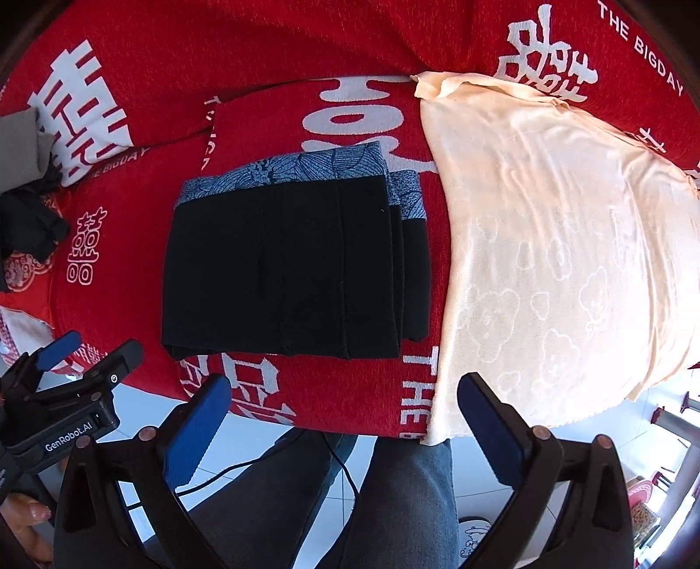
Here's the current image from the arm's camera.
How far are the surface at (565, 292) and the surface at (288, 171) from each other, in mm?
340 millimeters
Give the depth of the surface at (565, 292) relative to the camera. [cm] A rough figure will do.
25 centimeters
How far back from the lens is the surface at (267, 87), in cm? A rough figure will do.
32 centimeters
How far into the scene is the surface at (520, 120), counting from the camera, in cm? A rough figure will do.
27 centimeters
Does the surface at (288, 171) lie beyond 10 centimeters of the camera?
Yes
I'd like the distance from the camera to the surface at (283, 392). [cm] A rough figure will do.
30 centimeters
